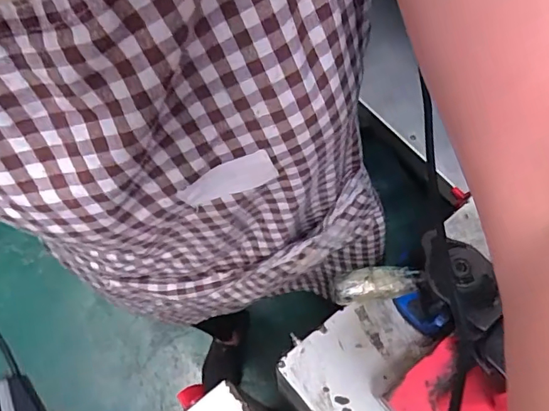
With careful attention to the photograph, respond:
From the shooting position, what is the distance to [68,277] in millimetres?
1521

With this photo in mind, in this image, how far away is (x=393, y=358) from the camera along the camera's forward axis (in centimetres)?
52.0

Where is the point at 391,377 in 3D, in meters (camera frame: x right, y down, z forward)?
(0.124, 0.182, 0.512)

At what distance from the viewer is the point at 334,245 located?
0.515 m

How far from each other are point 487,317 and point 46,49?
437 millimetres

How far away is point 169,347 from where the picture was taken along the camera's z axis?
1.394 m

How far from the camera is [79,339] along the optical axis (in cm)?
144.0

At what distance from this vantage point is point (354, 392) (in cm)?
50.9

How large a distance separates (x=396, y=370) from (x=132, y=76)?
0.421 m

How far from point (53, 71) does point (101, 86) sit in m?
0.020

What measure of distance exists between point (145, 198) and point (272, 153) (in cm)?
7.8

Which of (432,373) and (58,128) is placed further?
(432,373)

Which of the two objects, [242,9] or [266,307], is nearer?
[242,9]

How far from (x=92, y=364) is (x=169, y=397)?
24.6 centimetres

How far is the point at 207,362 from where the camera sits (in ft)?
4.419

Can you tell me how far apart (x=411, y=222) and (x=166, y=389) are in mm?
882

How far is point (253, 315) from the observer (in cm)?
140.5

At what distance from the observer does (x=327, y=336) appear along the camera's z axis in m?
0.532

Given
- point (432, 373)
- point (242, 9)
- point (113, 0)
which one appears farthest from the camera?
point (432, 373)

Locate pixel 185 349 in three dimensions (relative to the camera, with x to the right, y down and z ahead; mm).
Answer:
(-245, 400, 1382)

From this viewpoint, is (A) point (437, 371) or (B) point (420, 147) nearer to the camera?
(A) point (437, 371)

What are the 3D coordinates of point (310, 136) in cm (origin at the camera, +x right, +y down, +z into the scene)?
(2.1, -4.0, 28.7)

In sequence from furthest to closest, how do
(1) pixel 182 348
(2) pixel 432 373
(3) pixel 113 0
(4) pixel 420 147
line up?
(1) pixel 182 348 → (4) pixel 420 147 → (2) pixel 432 373 → (3) pixel 113 0
